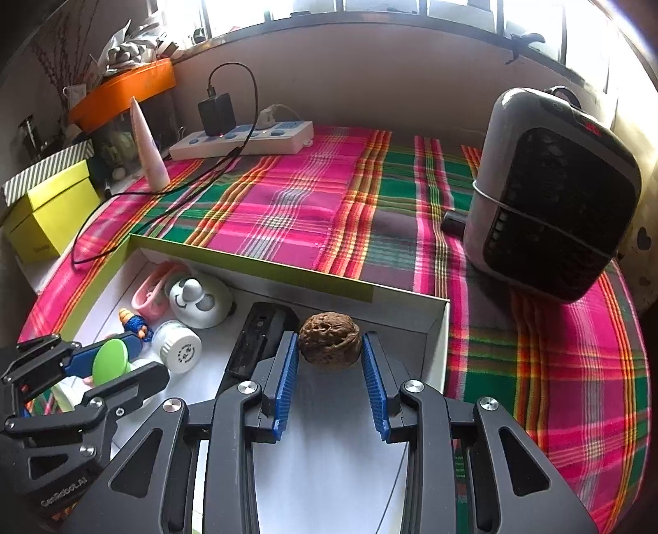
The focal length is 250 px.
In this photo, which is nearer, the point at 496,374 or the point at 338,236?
the point at 496,374

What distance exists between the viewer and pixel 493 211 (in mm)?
121

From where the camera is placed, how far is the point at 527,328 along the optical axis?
0.421ft

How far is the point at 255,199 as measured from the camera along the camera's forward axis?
9.19 inches

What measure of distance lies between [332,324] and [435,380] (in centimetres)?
5.1

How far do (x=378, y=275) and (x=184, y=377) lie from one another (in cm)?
14.1

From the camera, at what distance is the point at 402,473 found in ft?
0.29

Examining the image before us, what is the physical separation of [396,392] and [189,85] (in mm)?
632

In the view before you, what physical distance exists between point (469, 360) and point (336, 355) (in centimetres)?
8.1

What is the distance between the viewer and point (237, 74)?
1.169 ft

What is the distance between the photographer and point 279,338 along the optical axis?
0.401ft

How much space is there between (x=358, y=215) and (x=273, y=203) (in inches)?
3.21

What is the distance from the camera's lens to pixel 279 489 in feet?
0.29

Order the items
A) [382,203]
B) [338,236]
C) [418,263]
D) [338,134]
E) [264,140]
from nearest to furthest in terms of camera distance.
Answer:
1. [418,263]
2. [338,236]
3. [382,203]
4. [264,140]
5. [338,134]

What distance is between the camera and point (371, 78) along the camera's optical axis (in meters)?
0.32

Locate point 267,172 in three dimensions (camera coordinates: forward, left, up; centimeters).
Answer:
(26.9, 6.8, 11.9)

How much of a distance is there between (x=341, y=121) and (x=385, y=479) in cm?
48.3

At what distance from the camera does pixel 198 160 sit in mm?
337

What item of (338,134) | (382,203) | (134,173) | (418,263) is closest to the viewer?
(418,263)

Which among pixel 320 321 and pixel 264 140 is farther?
pixel 264 140

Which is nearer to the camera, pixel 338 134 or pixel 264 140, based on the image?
pixel 264 140

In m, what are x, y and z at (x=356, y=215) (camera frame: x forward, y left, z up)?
(0.204, -0.025, 0.049)

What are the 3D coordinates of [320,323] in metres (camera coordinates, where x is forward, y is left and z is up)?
(0.109, 0.003, -0.021)
